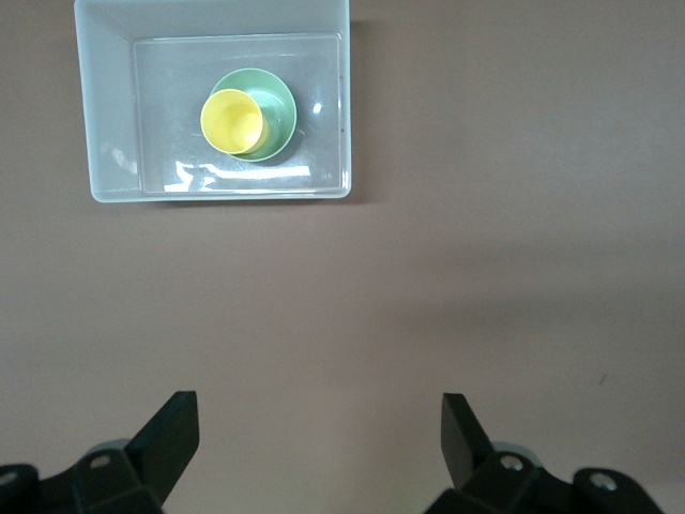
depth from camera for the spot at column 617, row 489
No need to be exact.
About 92 millimeters
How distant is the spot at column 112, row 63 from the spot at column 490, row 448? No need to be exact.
About 628 millimeters
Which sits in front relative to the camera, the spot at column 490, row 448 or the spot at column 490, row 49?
The spot at column 490, row 448
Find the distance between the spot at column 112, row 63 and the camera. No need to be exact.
About 538 millimeters
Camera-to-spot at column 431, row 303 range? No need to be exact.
About 608 millimeters
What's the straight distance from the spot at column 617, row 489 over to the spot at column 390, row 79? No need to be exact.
About 568 millimeters
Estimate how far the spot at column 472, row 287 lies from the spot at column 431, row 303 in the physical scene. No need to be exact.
About 63 millimeters
